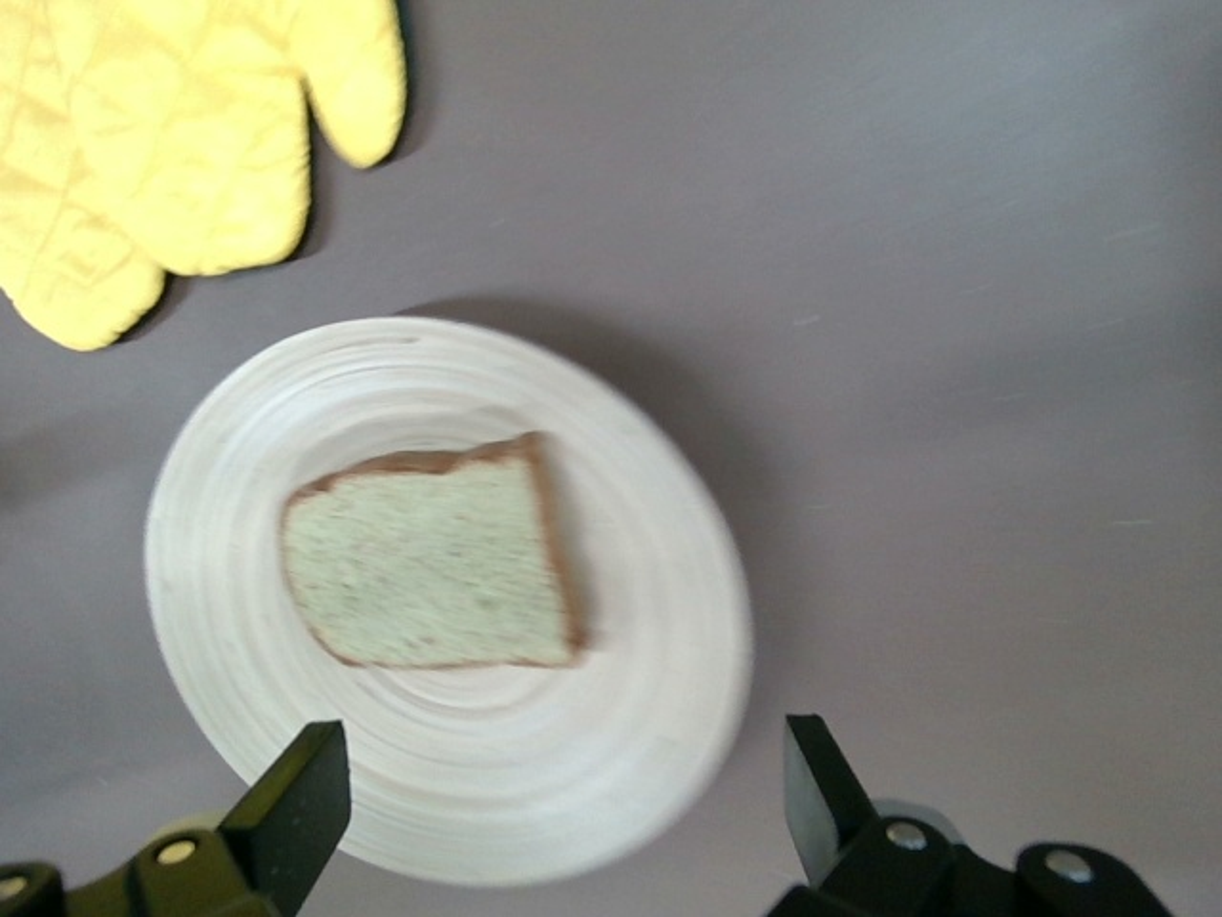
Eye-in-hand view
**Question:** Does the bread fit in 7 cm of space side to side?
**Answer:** No

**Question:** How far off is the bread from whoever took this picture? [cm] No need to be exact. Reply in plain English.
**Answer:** Somewhere near 36 cm.

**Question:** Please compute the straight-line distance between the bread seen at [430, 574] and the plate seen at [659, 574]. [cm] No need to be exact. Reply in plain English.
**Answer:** Around 11 cm.

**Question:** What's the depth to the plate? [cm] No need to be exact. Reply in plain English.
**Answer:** Depth: 34 cm.

